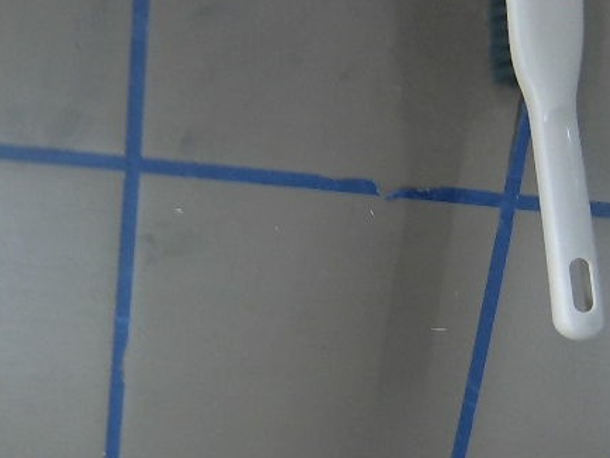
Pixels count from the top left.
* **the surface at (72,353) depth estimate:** 16.8 inches.
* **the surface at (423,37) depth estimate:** 15.7 inches.
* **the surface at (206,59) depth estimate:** 15.5 inches.
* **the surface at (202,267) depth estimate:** 16.5 inches.
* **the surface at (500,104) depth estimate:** 16.1 inches.
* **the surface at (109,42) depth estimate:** 15.3 inches.
